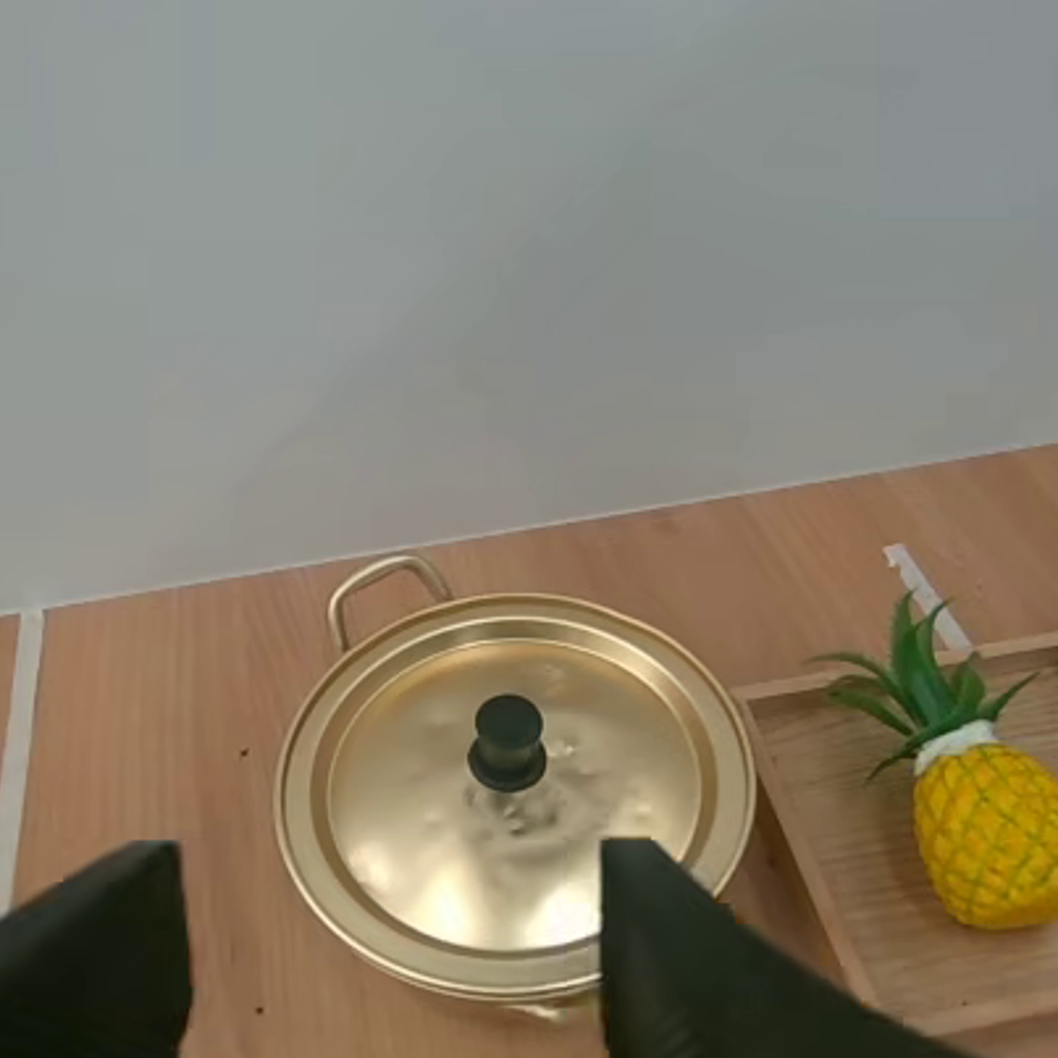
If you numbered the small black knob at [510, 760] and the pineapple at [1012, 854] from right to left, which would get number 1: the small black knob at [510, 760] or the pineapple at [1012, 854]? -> the pineapple
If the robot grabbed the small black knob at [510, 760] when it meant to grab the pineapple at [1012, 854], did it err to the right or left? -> left
